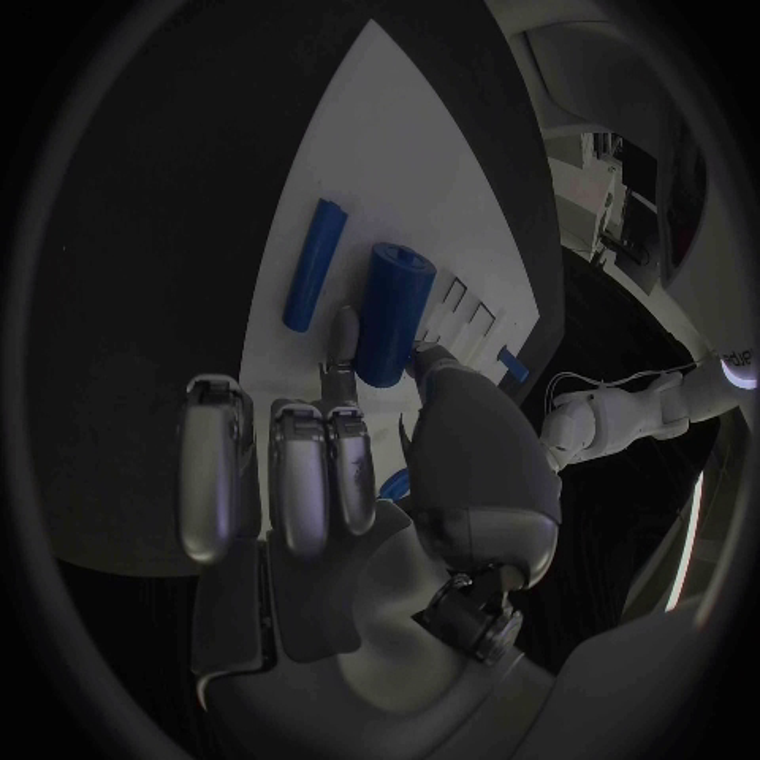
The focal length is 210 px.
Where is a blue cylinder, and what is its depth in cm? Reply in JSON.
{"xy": [399, 281], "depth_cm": 9.0}
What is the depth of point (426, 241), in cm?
12.2
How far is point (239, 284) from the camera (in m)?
0.09
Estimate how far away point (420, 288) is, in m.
0.10
